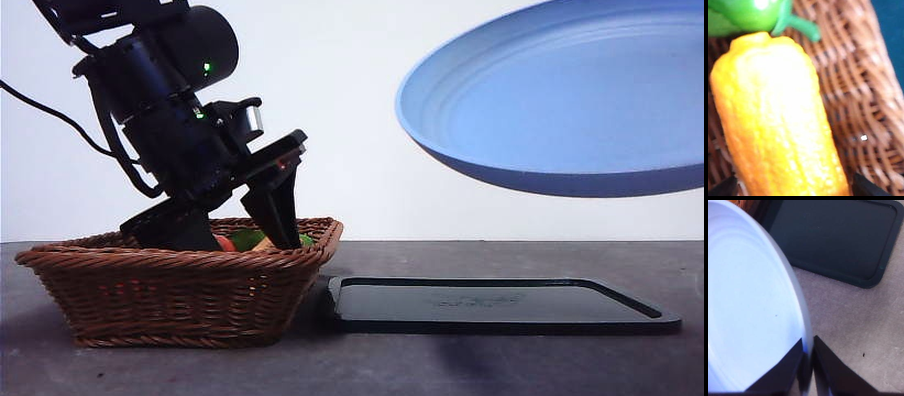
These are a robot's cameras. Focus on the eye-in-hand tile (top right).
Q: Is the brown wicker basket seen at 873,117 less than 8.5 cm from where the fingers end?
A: Yes.
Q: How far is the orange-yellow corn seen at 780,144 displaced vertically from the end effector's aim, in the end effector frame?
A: Up: 3 cm.
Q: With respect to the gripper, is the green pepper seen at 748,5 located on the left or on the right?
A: Left.
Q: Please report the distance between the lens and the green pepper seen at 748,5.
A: Approx. 10 cm.
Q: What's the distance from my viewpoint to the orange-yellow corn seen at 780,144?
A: Approx. 9 cm.
